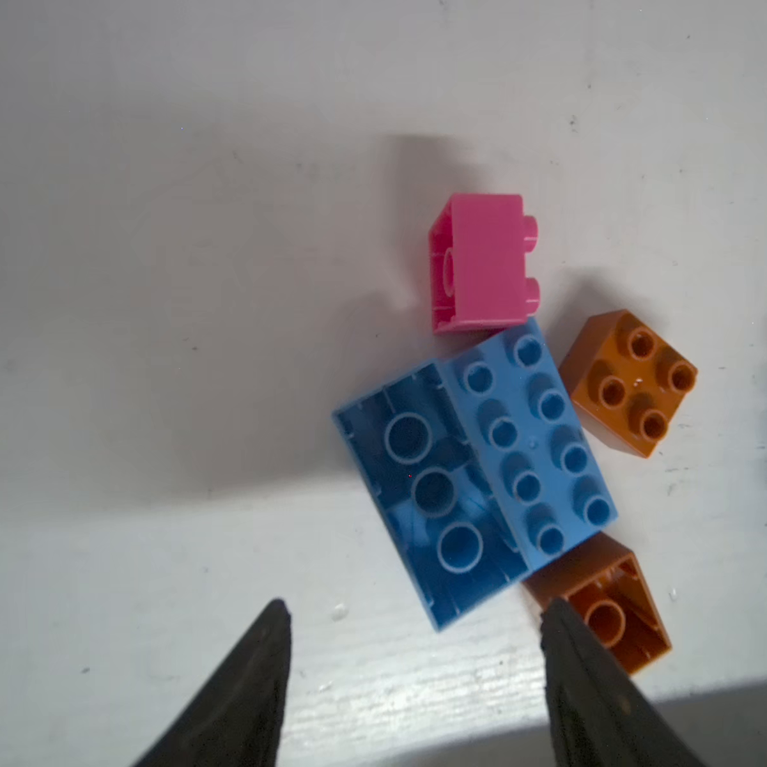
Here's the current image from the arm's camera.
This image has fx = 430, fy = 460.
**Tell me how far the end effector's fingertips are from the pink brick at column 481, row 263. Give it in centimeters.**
About 8.2 cm

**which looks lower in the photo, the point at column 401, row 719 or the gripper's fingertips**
The point at column 401, row 719

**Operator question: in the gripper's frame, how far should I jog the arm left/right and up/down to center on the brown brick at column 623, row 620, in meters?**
Right by 0.063 m; down by 0.031 m

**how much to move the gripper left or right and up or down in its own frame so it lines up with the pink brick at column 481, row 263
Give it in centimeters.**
Right by 1.8 cm; up by 6.2 cm

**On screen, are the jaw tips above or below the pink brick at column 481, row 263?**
Below

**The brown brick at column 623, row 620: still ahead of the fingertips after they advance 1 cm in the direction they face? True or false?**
True

